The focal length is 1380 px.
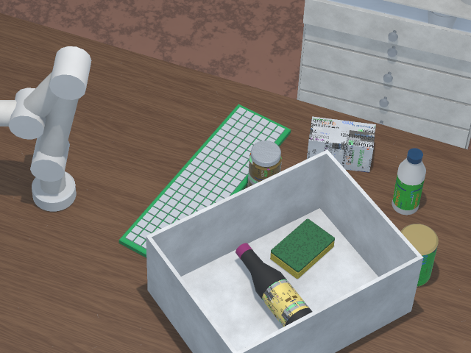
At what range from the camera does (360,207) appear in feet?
8.500

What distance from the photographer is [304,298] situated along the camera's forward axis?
2.610m

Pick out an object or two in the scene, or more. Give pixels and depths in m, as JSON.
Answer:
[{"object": "jar", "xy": [263, 162], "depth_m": 2.666}, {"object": "keyboard", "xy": [207, 174], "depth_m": 2.781}]

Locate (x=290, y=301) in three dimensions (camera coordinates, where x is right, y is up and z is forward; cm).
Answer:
(10.1, -23.0, 253.1)

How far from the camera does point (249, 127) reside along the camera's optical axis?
2866 millimetres

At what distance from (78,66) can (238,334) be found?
0.575 metres

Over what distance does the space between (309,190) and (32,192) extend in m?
0.545

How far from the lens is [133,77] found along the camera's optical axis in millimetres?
2972

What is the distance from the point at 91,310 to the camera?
2.581 meters

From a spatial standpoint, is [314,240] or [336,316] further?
[314,240]

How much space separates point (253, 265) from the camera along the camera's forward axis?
2602 millimetres

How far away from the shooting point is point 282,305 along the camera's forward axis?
99.67 inches

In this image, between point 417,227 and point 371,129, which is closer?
point 417,227

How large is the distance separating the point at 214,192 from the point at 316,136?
0.773 ft

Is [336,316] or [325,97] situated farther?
[325,97]

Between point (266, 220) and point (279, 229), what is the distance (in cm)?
5.5

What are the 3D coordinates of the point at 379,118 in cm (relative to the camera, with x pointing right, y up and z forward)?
(42.6, 17.1, 408.4)

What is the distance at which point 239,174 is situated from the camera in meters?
2.783
